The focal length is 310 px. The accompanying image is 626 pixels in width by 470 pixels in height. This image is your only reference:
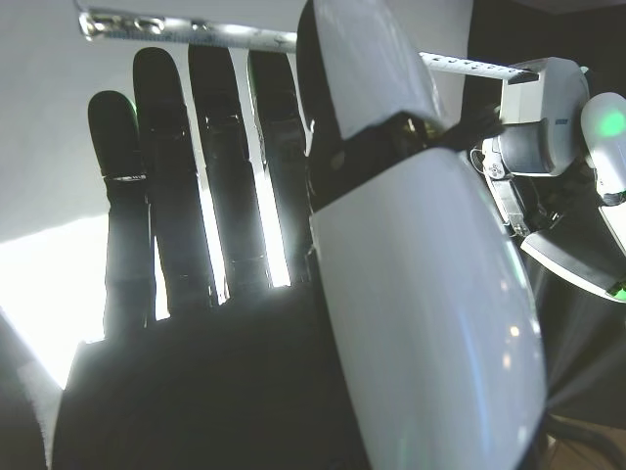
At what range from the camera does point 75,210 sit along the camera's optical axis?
0.29 meters

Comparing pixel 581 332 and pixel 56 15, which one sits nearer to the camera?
pixel 56 15

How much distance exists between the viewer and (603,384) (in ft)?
1.85

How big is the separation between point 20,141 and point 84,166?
0.05 m

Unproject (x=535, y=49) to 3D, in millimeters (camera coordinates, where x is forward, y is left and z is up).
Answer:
(479, -358, 329)

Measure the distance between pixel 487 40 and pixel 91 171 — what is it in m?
0.55

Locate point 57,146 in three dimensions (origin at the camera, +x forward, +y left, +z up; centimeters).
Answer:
(25.9, 22.5, 9.2)

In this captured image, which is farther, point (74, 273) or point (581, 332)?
point (581, 332)

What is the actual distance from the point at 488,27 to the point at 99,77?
0.51 metres

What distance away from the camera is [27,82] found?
0.775 feet

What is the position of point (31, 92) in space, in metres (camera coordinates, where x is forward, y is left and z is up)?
(0.239, 0.232, 0.131)

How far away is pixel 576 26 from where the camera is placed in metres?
0.46

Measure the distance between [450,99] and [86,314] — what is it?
22.33 inches

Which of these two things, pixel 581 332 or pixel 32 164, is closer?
pixel 32 164

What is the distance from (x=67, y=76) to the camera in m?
0.25

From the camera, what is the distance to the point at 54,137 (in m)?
0.26

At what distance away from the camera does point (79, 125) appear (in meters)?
0.26

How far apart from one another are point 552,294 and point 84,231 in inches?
31.80

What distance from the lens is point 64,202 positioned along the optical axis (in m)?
0.28

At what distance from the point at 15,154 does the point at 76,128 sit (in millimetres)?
53

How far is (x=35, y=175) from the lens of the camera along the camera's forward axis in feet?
0.85
